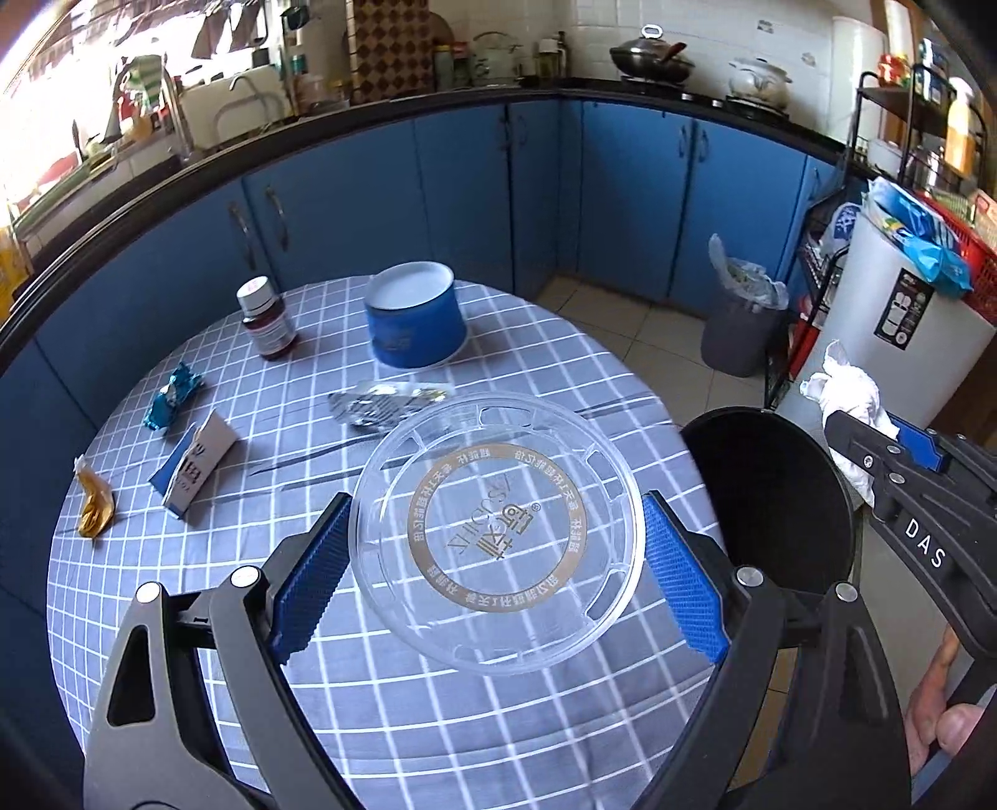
Q1. Copying the photo's arrangement of the teal wrapper at 171,395 and the silver foil wrapper at 380,404 onto a shelf, which side would the teal wrapper at 171,395 occupy, left or right?
A1. left

Q2. What sign is the small blue-and-white carton at 196,468's horizontal offset from centre if leftward counts as positive, negative or positive?
A2. positive

Q3. In the camera's view, should the gripper head left or right to get from the silver foil wrapper at 380,404 to the teal wrapper at 171,395?
A3. left

